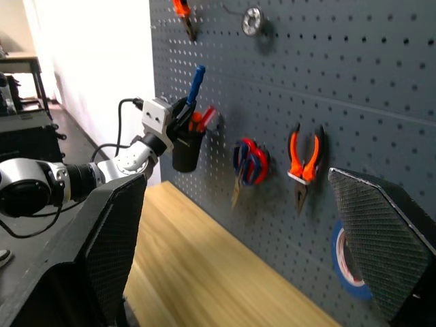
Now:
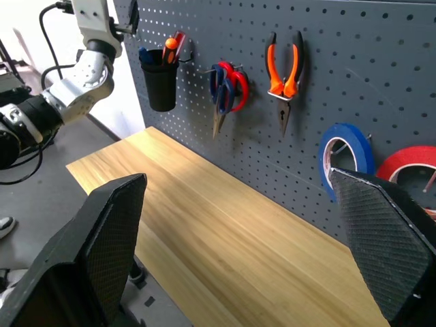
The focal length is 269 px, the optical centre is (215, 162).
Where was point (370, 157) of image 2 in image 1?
hidden
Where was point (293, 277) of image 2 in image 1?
out of view
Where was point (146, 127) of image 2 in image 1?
[162, 181]
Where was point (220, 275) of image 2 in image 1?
out of view
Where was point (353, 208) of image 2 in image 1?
on the gripper
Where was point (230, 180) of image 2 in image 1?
[239, 248]
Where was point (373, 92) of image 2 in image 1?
hidden
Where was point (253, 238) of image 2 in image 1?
[258, 314]
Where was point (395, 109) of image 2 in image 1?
hidden
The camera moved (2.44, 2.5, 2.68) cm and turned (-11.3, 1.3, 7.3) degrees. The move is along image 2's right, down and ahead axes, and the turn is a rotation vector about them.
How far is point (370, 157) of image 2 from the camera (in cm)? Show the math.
Same point in image 1: hidden, so can't triangulate
Estimated depth ≈ 32.8 cm
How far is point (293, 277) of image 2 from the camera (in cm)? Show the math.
Same point in image 1: out of view, so can't triangulate
Estimated depth ≈ 45.3 cm
